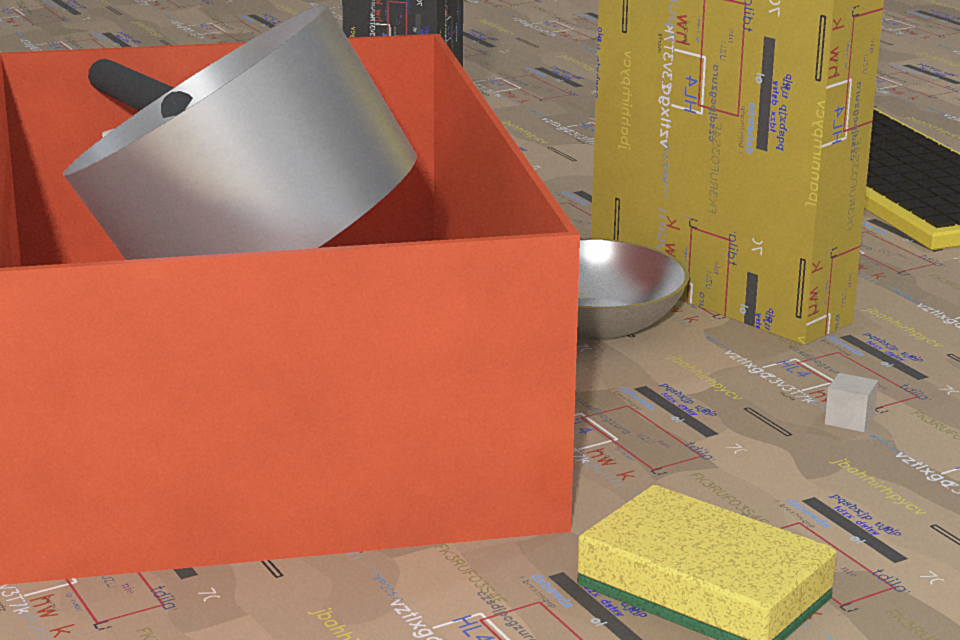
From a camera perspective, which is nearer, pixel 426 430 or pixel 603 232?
pixel 426 430

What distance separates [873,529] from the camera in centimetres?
100.0

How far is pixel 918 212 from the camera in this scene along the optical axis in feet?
4.629

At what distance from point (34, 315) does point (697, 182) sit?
1.701 ft

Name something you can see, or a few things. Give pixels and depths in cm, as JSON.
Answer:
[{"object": "sponge", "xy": [706, 567], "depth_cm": 90.6}]

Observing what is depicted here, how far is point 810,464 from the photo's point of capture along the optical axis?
106.8cm

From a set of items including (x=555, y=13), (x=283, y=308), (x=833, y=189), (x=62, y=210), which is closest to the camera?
(x=283, y=308)

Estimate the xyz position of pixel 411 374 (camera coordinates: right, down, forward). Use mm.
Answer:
(-35, 28, 939)

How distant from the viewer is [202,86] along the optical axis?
108.7 centimetres

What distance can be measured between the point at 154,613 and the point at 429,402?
172mm

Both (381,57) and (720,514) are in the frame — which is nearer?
(720,514)

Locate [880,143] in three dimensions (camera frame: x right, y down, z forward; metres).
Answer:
(0.338, -0.149, 1.567)

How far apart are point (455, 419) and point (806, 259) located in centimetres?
34.5

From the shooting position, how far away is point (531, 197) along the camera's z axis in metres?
1.011

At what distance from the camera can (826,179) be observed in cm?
118.3

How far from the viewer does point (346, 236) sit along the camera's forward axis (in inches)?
52.27

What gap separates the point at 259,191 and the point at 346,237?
1.273 feet

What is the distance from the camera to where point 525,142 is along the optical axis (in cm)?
161.7
